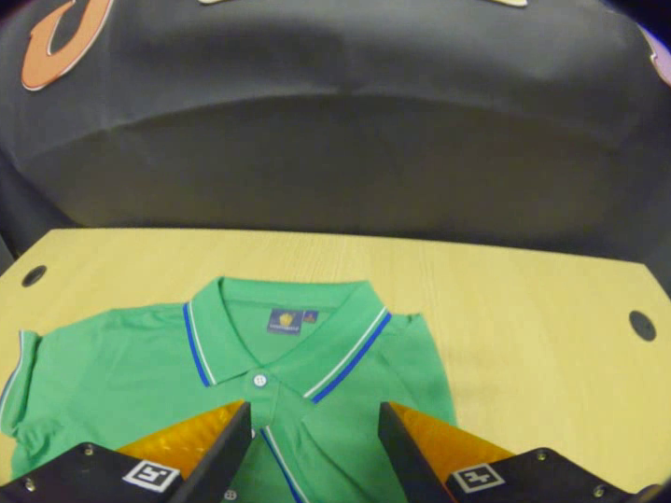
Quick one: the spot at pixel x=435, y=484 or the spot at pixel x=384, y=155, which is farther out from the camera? spot at pixel x=384, y=155
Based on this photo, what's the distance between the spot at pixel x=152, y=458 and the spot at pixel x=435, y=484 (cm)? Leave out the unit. 9.7
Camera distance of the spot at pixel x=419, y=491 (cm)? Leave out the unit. 6.9
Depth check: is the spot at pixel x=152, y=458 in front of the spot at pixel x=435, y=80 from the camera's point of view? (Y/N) Y
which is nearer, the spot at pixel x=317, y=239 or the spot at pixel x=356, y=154 spot at pixel x=356, y=154
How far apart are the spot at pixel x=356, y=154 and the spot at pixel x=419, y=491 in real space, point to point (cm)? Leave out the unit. 31.4
